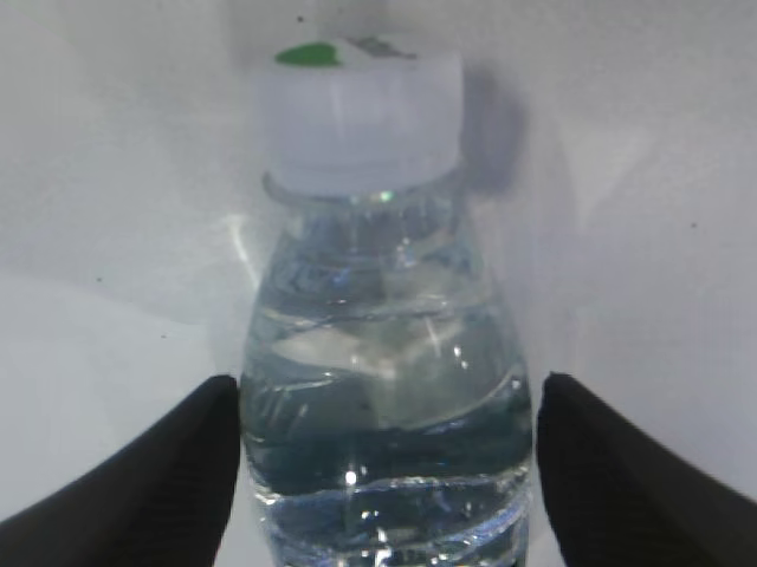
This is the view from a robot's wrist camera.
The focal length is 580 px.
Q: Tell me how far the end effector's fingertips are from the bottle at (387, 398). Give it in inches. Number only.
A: 0.4
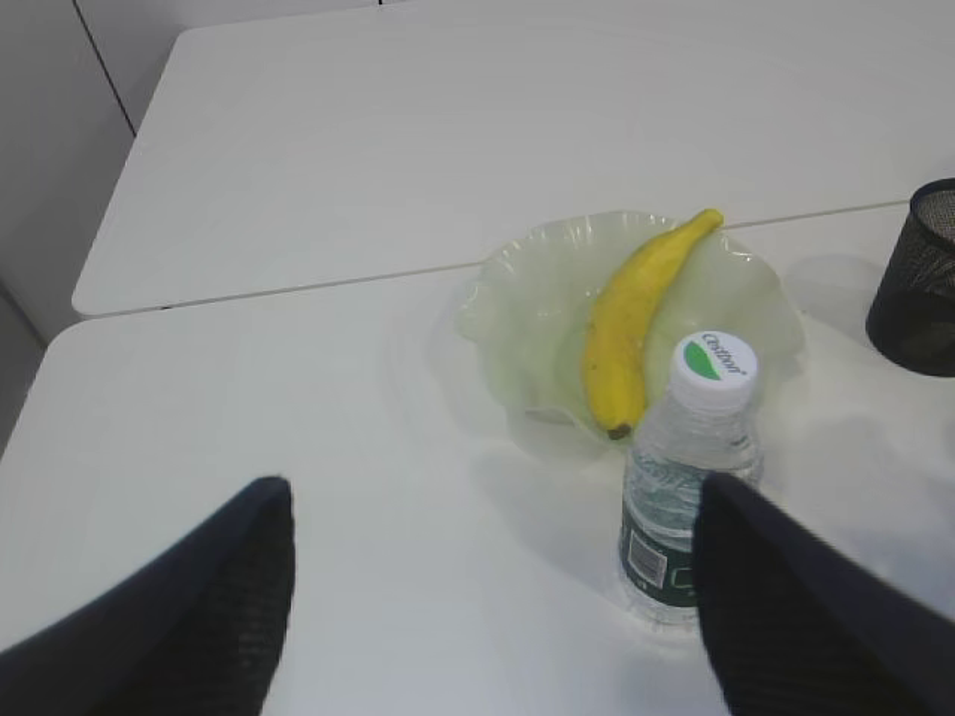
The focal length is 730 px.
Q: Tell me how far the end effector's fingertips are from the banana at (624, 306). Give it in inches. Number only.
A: 15.3
